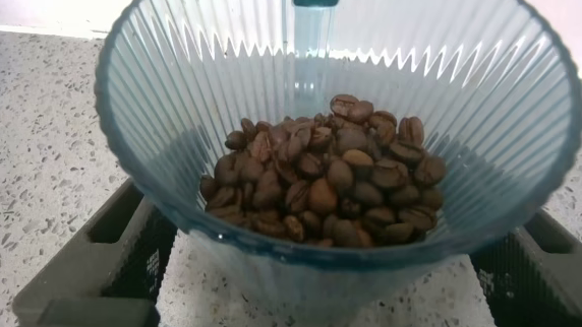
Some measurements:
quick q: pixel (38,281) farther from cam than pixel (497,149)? no
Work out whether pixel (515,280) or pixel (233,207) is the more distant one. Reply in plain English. Pixel (233,207) is the farther one.
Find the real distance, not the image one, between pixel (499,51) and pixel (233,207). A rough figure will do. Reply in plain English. Approximately 0.10 metres.
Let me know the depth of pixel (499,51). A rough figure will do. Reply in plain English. Looks like 0.10 metres.
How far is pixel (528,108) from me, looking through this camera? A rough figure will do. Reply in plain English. Depth: 0.09 metres.
